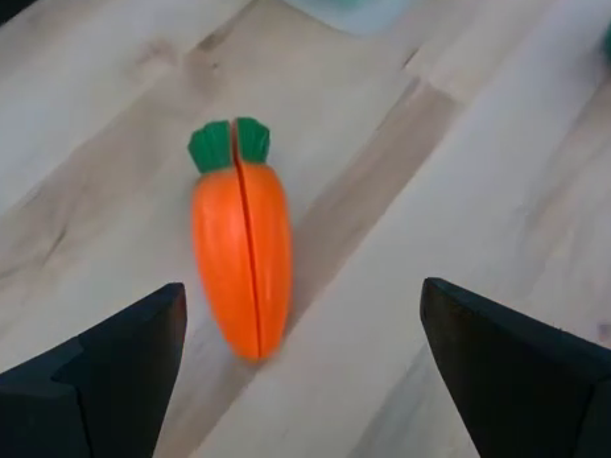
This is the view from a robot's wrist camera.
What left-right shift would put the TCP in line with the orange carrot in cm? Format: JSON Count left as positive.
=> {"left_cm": 1.7}
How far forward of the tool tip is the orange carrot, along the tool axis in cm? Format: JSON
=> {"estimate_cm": 4.0}
